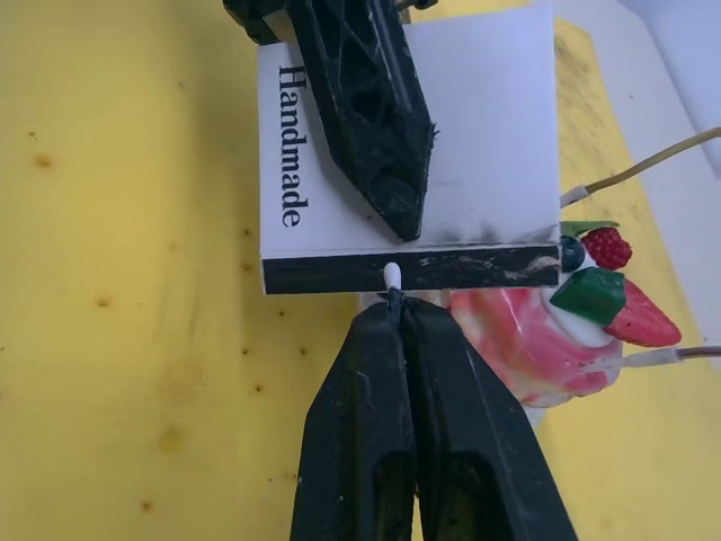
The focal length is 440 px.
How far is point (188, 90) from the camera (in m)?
0.198
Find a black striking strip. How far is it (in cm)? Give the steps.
Location: (519, 265)
Edge pixels: (264, 277), (559, 265)
Size in pixels = √((559 - 264)² + (277 - 265)²) = 295 px
True size ≈ 7.8 cm
Distance = focal length · true size / size in pixels = 440 · 7.8 / 295 = 11.6 cm
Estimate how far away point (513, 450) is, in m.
0.061
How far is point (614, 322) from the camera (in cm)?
16.1
